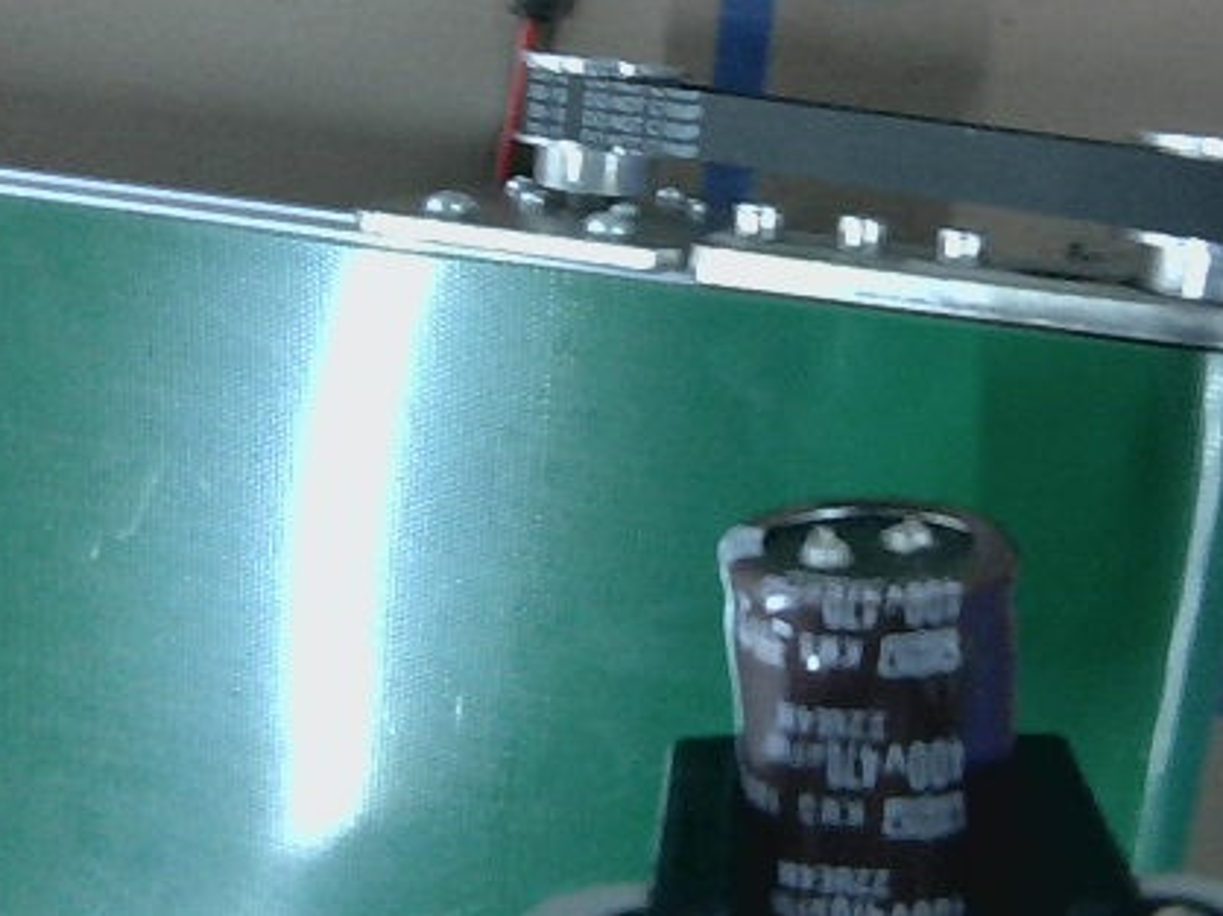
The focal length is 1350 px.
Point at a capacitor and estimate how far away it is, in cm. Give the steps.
Location: (867, 610)
Opposite edges: (738, 762), (1002, 762)
Size in the image = 1002 - 738 = 264 px
Real size ≈ 2.7 cm
Distance = focal length * real size / size in the image = 1350 * 2.7 / 264 = 13.8 cm
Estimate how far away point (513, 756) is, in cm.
20.5
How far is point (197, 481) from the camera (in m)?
0.208
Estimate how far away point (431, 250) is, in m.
0.195
